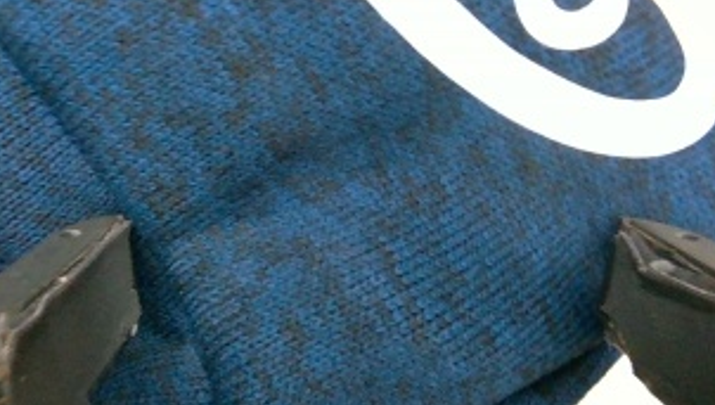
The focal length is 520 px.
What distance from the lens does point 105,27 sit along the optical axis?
0.287 ft

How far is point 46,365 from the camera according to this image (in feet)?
0.199

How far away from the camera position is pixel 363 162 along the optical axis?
9.7 centimetres

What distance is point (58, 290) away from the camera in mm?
63

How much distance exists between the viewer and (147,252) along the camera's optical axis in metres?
0.086

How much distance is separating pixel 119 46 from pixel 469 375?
8.4 centimetres

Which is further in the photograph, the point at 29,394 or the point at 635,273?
the point at 635,273

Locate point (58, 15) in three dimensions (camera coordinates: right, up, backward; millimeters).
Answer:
(-52, 33, -86)

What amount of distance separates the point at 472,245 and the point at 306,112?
4.4cm

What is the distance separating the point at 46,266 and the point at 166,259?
21 millimetres

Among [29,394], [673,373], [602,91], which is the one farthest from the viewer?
[602,91]

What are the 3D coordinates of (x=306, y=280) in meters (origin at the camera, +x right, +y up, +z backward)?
(-0.009, -0.013, -0.088)

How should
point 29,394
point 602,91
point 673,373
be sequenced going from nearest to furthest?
point 29,394 < point 673,373 < point 602,91

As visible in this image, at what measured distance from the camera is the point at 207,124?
88 mm

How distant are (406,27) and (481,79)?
24 mm

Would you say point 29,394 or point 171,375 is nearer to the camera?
point 29,394

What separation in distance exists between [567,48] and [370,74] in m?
0.041

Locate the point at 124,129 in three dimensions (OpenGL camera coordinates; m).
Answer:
(-0.040, 0.013, -0.086)

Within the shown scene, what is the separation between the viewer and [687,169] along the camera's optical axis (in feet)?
0.357

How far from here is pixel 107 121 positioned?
85mm

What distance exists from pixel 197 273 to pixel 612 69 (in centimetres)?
9.3

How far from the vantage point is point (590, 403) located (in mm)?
98

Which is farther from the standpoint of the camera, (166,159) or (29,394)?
(166,159)
